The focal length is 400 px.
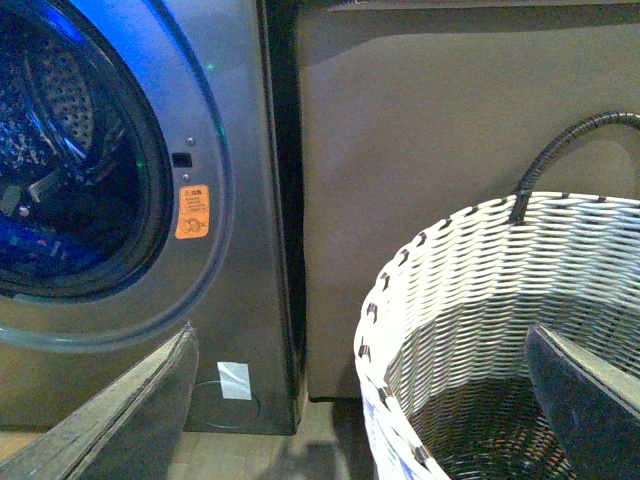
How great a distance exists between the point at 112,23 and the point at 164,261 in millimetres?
244

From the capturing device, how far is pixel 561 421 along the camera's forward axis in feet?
0.276

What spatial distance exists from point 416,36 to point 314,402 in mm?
559

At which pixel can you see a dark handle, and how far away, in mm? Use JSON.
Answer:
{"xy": [553, 148], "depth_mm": 352}

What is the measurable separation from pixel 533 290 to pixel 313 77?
318 millimetres

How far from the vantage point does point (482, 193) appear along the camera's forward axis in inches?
15.60

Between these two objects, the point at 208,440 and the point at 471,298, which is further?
the point at 208,440

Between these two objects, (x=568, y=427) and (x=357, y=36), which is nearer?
(x=568, y=427)

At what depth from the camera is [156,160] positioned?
402mm

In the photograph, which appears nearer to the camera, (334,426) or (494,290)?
(494,290)

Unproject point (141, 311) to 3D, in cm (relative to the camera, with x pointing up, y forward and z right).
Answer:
(-8.5, 50.7, -22.9)

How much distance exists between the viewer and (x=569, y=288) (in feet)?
1.394

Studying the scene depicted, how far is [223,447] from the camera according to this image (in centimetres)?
60.8

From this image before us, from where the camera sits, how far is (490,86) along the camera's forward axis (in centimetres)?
34.9

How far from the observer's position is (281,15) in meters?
0.349

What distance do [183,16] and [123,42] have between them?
0.203 feet

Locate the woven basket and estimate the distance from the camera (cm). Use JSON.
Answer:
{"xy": [480, 260], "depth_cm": 38.7}

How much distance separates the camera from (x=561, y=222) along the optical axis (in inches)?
15.17

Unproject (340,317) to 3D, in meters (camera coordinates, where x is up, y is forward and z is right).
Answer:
(-0.091, 0.501, 0.025)
